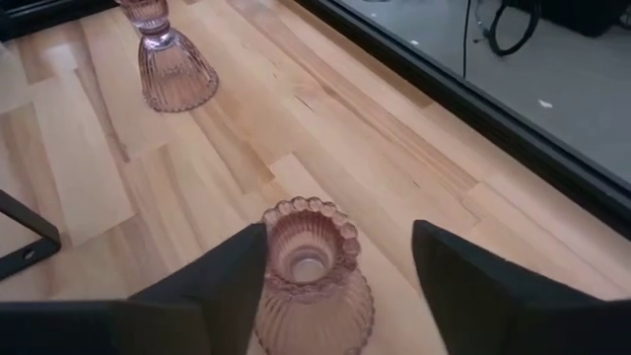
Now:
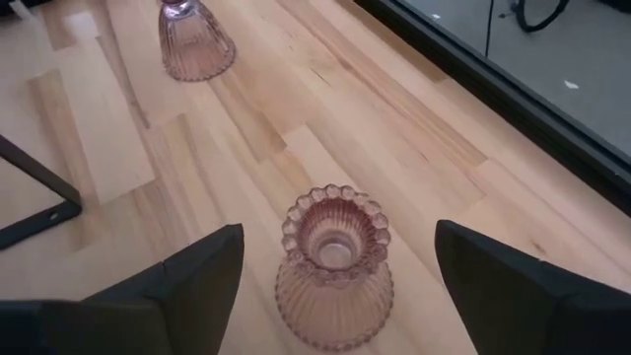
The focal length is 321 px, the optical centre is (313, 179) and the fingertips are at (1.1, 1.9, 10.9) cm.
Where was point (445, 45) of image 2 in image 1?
[427, 70]
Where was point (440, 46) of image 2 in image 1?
[423, 71]
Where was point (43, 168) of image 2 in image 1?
[21, 205]
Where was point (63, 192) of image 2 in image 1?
[40, 229]
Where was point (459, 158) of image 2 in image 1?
[450, 182]
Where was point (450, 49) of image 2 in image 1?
[433, 74]
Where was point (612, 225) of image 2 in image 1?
[612, 249]
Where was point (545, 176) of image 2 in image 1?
[537, 197]
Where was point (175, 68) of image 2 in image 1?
[155, 99]
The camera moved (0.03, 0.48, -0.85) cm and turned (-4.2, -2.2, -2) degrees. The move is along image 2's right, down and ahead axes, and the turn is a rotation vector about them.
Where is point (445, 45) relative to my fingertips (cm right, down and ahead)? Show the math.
Match in image 1: (427, 70)
Lens distortion: small
With the camera's turn undone = (427, 70) rotated by (4.2, 2.2, 2) degrees = (449, 46)
Disparity in x = 449 - 445 = 4 px, too small to triangulate
Depth: about 27.5 cm
Right of the camera = (x - centre x) * depth / focal length = (445 - 313) * 27.5 / 321 = 11.3 cm
Down from the camera = (y - centre y) * depth / focal length = (45 - 179) * 27.5 / 321 = -11.5 cm
From the fingertips = (right, down, depth) - fingertips = (11.3, -11.5, 27.5) - (1.1, 1.9, 10.9) = (10.2, -13.4, 16.6) cm
Would the fingertips close on that exact spot? no
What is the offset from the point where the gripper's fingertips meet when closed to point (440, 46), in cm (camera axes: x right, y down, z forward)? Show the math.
Match in image 1: (423, 71)
Lens distortion: small
With the camera's turn undone = (423, 71) rotated by (4.2, 2.2, 2) degrees = (445, 47)
Disparity in x = 445 - 440 = 5 px, too small to triangulate
Depth: about 27.8 cm
Right of the camera = (x - centre x) * depth / focal length = (440 - 313) * 27.8 / 321 = 11.0 cm
Down from the camera = (y - centre y) * depth / focal length = (46 - 179) * 27.8 / 321 = -11.5 cm
From the fingertips = (right, down, depth) - fingertips = (11.0, -11.5, 27.8) - (1.1, 1.9, 10.9) = (9.9, -13.4, 16.9) cm
Would the fingertips close on that exact spot? no
